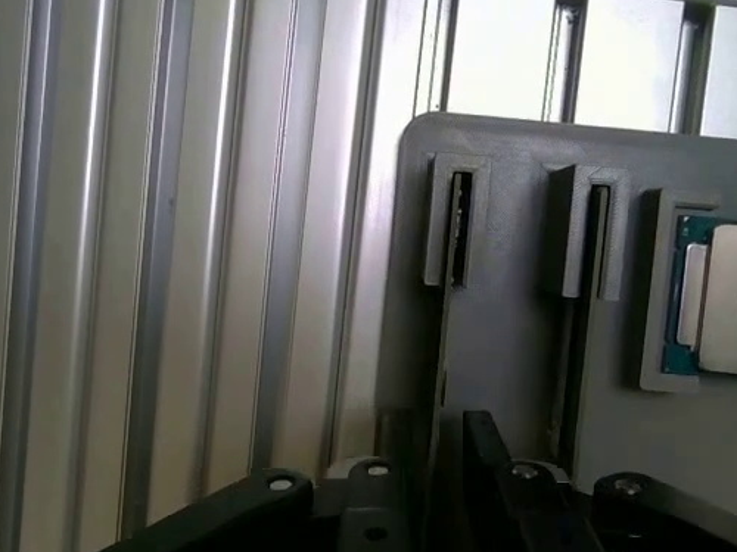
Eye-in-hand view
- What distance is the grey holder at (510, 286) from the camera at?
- 173 mm
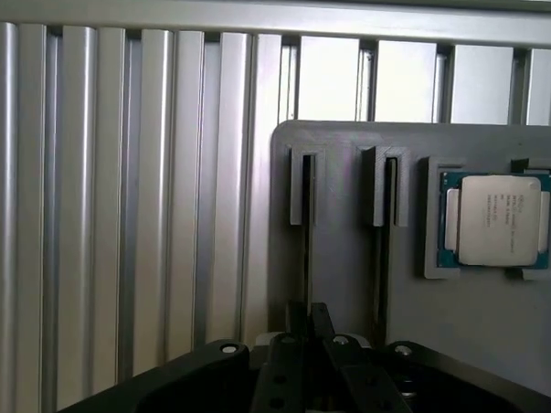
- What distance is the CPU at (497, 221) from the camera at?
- 165 mm
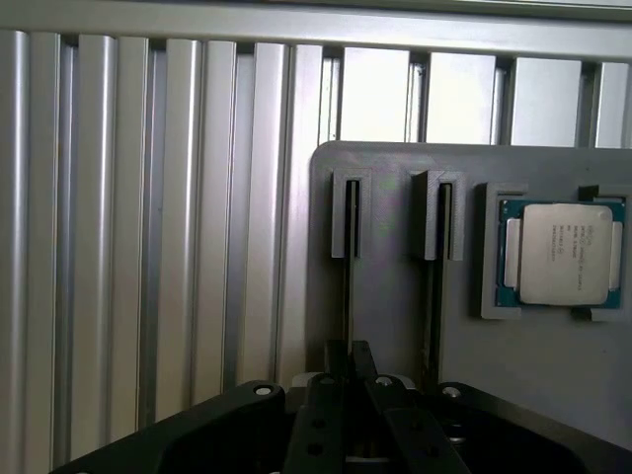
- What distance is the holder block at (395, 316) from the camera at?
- 175 mm
